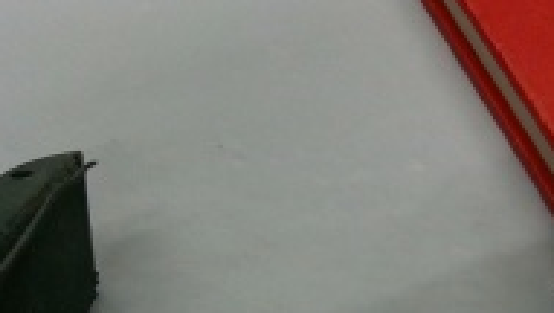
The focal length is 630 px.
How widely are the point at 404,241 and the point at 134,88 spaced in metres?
0.06

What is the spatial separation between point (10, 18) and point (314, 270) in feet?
0.27

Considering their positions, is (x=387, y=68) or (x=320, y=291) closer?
(x=320, y=291)

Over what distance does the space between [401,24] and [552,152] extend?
0.136 ft

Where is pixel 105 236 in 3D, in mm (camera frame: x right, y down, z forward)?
(-30, 14, 109)

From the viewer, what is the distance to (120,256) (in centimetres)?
10.8

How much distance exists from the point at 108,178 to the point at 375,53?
2.27 inches

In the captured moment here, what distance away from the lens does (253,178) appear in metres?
0.12

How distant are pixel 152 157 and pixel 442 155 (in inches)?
2.11

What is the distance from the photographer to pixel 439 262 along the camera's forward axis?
0.11 m

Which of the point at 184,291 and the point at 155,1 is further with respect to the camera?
the point at 155,1

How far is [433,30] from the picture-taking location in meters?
0.13

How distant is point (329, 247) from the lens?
0.11 metres

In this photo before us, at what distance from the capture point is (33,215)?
73 mm

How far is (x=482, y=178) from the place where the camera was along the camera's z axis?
0.377 feet

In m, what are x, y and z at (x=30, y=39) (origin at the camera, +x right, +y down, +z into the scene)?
(-0.050, -0.024, 0.127)

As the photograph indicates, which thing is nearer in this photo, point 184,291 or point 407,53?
point 184,291

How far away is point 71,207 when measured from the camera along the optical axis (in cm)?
8.2

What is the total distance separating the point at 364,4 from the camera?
13.3 centimetres

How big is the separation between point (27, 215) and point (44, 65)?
61 mm

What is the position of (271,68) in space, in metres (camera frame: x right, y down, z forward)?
(-0.001, -0.018, 0.125)
